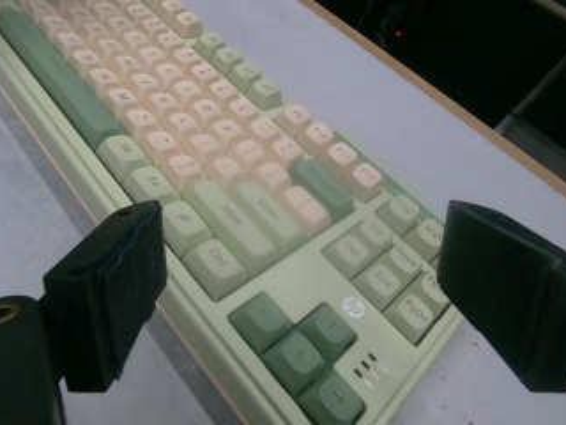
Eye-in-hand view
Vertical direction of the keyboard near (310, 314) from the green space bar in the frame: down
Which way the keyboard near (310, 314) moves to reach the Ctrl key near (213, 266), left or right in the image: left.
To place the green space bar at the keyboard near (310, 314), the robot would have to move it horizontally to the right in the image.
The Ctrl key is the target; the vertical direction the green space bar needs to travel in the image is down.
